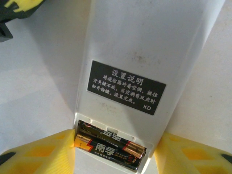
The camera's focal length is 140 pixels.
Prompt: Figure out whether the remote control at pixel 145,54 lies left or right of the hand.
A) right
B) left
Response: A)

